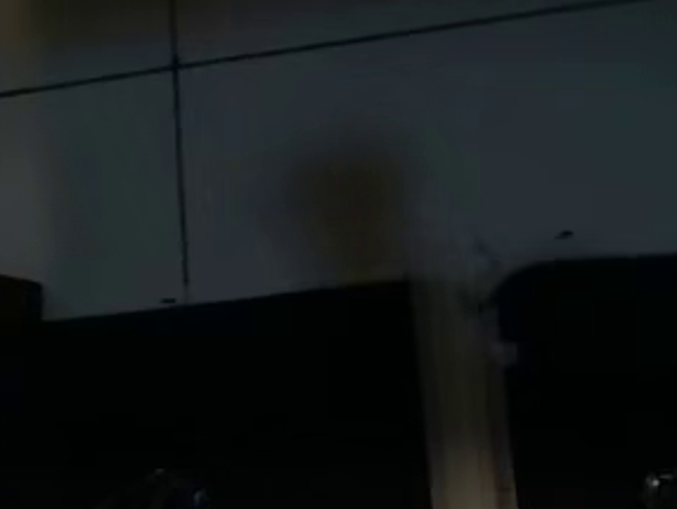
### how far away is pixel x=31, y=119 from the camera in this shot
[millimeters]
799 mm

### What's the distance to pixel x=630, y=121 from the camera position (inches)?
26.3 in

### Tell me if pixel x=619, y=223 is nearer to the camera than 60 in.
Yes

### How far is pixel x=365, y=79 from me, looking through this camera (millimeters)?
723 mm

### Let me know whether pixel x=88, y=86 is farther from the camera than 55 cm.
Yes

